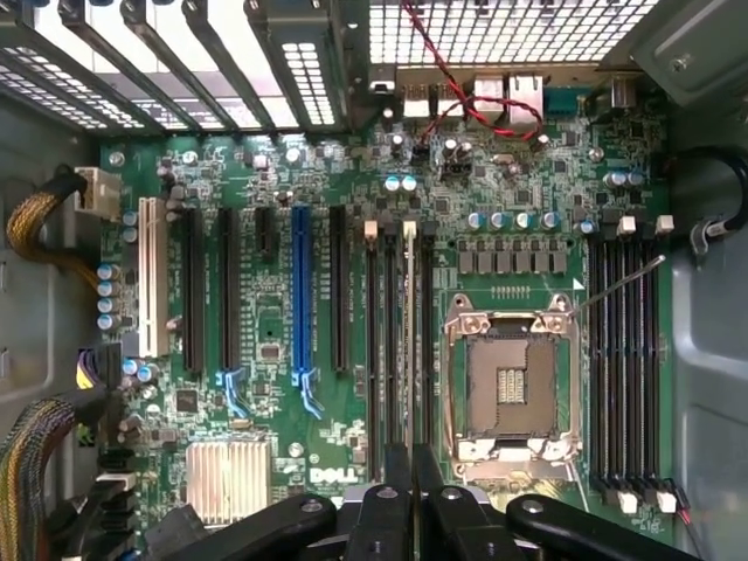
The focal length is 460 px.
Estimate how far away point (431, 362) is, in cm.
25.5
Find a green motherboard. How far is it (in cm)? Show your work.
Pixel: (497, 233)
Endpoints: (106, 333), (668, 326)
Span in pixels = √((668 - 106)² + (333 - 326)²) = 562 px
Real span ≈ 31.8 cm
Distance = focal length × real span / span in pixels = 460 × 31.8 / 562 = 26.0 cm
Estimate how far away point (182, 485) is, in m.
0.259
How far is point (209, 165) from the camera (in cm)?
26.0
